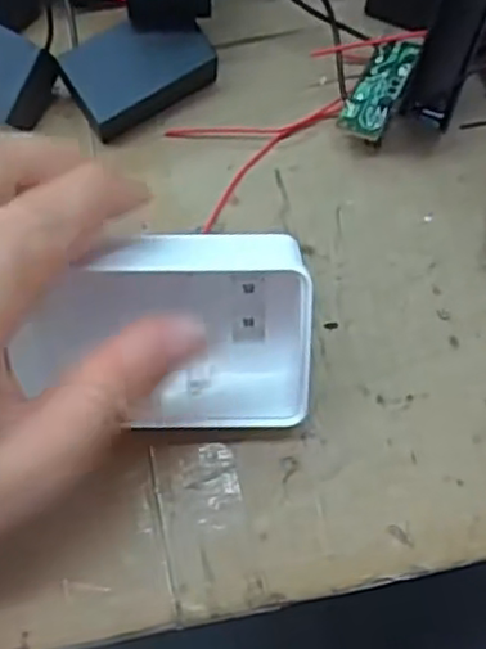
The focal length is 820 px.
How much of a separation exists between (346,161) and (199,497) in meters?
0.128

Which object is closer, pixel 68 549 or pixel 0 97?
pixel 68 549

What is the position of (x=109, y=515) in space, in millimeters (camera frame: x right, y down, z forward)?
(-41, 59, 250)

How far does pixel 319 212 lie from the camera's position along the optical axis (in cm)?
28.5

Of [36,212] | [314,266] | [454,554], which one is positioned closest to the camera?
[36,212]

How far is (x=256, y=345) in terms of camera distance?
257 mm

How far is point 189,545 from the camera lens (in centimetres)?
24.8

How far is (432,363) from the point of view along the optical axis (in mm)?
268

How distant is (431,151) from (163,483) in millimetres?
149

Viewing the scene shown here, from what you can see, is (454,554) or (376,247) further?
(376,247)

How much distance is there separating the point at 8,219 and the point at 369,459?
133 millimetres

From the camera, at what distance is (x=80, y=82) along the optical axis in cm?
28.1

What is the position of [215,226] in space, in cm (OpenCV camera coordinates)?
(-0.9, -3.3, 28.3)

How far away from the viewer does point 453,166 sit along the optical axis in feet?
0.952

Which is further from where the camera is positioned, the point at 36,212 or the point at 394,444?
the point at 394,444

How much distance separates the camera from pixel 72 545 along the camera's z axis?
0.247m

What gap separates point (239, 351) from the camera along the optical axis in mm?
258

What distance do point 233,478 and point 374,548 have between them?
0.158 ft

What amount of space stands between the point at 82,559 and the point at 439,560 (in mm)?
108

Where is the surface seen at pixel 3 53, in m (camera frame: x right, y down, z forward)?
(-0.081, -0.091, 0.280)

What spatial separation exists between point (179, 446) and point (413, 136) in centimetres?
13.8

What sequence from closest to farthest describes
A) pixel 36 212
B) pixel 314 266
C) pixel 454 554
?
1. pixel 36 212
2. pixel 454 554
3. pixel 314 266

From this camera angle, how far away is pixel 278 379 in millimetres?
252
